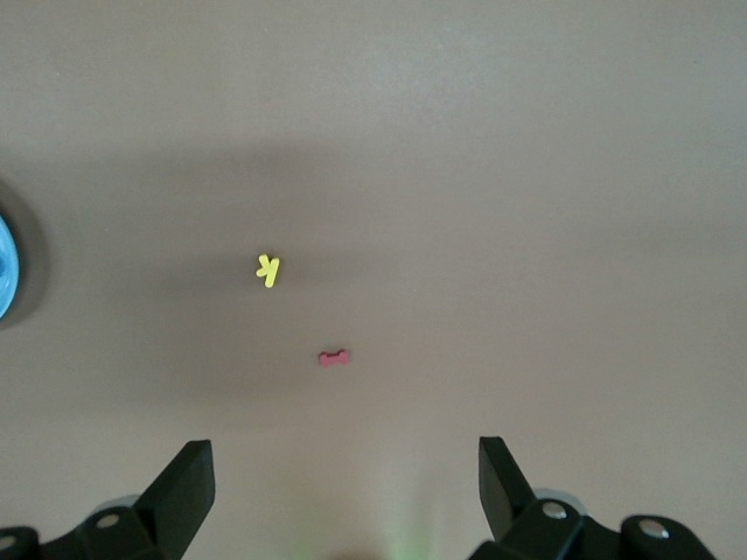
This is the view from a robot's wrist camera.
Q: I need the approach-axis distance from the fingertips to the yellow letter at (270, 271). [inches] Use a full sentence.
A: The remaining forward travel before the fingers are even with the yellow letter at (270, 271) is 13.2 inches.
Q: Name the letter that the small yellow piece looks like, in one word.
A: Y
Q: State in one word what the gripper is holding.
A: Nothing
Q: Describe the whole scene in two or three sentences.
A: Two small objects, a yellow Y-shaped piece and a pinkish-red bone-shaped piece, lie on a plain greyish-beige surface. Part of a round blue object shows at the left edge. Two dark gripper fingers reach in from the bottom of the view.
